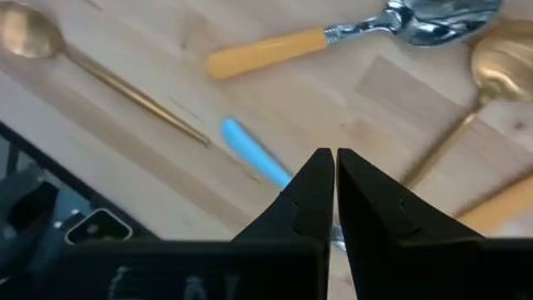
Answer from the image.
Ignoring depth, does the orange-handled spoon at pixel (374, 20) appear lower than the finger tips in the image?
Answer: No.
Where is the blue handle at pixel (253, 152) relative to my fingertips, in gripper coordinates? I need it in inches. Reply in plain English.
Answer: In the end effector's own frame, reaching the blue handle at pixel (253, 152) takes a move of 2.0 inches to the left, 3.0 inches down and 5.8 inches forward.
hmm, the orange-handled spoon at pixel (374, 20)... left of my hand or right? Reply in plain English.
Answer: To reach the orange-handled spoon at pixel (374, 20), the hand has to go right.
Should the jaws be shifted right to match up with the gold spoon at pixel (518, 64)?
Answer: Yes.
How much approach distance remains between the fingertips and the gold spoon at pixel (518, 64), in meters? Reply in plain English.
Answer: To be level with the gold spoon at pixel (518, 64), the gripper must still advance 0.088 meters.
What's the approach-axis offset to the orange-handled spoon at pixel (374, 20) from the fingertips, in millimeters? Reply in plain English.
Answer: The forward offset of the orange-handled spoon at pixel (374, 20) from the gripper's fingertips along the approach axis is 121 millimeters.
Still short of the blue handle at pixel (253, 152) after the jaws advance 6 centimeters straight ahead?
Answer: Yes.
